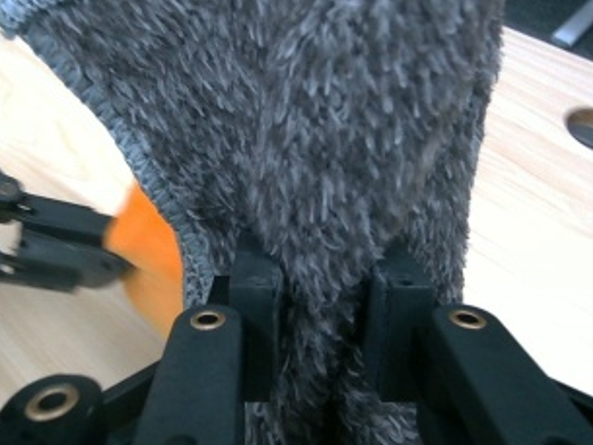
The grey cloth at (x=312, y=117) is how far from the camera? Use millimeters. 76
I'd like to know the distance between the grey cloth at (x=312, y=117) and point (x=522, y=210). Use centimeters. 25.4
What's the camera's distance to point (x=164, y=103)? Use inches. 3.4
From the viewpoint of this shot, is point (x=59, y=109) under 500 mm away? yep
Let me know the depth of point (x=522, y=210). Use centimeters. 28.4
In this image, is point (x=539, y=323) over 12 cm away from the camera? yep
